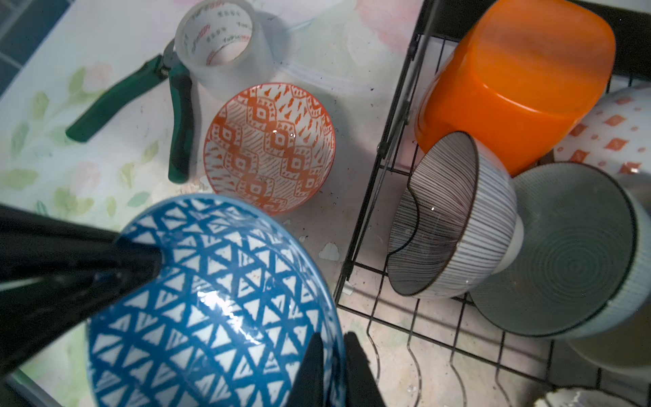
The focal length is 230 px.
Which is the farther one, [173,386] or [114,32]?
[114,32]

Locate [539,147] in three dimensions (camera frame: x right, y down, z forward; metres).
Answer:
(0.144, -0.043, 0.158)

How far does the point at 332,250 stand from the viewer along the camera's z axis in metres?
0.23

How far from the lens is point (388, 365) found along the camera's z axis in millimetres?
211

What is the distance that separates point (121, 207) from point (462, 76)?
1.164 ft

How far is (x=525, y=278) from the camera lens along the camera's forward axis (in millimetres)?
162

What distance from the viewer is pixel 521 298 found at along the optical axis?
0.16 m

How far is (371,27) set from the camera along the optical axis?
283 millimetres

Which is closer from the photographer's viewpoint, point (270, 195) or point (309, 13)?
point (270, 195)

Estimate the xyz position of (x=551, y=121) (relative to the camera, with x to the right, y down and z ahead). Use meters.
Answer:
(0.136, -0.053, 0.141)

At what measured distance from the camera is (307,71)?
0.28 metres

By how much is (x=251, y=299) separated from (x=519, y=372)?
23.4 centimetres

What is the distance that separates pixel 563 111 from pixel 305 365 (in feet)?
0.63

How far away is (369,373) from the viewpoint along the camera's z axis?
72 millimetres

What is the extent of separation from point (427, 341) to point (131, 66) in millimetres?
462

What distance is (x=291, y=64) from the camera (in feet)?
0.92

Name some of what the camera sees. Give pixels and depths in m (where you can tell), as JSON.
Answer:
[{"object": "orange-patterned bowl", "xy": [271, 148], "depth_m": 0.249}, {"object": "striped bowl", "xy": [454, 218]}, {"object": "orange plastic bowl", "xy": [521, 77], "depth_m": 0.143}, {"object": "pale green bowl", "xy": [570, 253], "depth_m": 0.137}, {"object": "tape roll", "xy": [218, 38], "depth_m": 0.283}]

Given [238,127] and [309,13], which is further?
[309,13]
